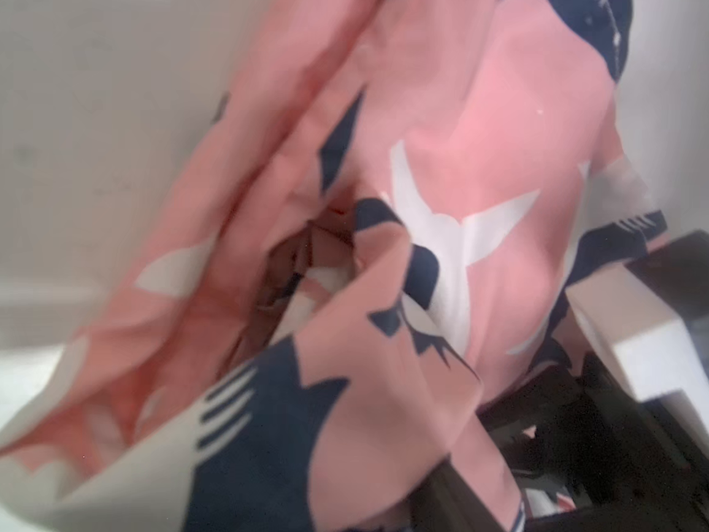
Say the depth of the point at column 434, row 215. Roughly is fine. 14 cm.
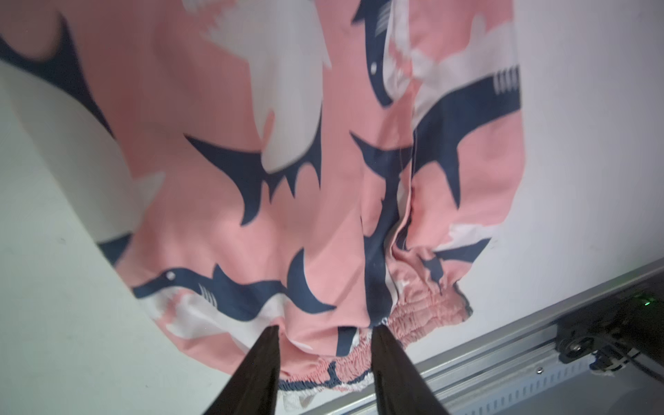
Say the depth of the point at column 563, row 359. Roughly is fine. 30 cm.
